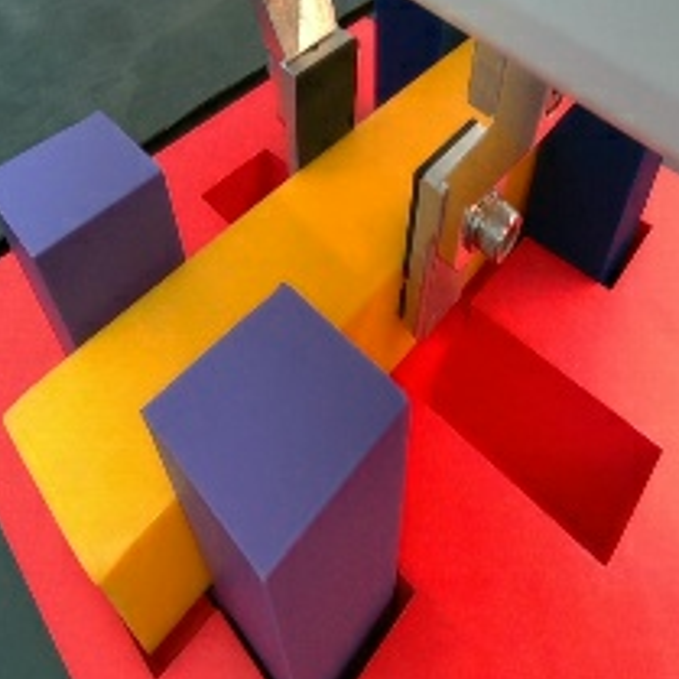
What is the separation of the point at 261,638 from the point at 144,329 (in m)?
0.056

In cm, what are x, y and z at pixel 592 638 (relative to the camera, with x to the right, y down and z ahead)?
(5.6, 4.9, 11.0)

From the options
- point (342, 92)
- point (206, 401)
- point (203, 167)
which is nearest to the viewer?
point (206, 401)

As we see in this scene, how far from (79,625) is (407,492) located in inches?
3.19

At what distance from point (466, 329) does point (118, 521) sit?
0.387 ft

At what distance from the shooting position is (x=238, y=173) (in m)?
0.208

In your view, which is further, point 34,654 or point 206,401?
point 34,654

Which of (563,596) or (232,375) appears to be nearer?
(232,375)

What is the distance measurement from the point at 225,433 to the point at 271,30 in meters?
0.082

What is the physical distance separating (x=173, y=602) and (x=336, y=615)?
3.6cm

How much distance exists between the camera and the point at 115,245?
0.110 meters

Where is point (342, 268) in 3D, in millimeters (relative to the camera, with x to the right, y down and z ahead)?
(1, -13, 123)

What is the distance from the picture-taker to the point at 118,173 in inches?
4.37

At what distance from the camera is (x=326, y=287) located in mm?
120

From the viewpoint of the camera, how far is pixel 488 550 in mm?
121

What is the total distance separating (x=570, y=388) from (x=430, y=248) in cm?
6.3

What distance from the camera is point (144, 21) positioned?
0.308 m

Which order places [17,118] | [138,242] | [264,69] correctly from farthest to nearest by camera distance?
[264,69] > [17,118] > [138,242]

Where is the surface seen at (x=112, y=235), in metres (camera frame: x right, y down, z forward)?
(-0.049, -0.017, 0.108)

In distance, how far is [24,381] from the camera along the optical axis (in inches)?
5.99

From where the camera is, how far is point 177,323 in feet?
0.374

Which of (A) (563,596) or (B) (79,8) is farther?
(B) (79,8)

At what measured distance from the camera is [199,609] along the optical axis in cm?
12.4
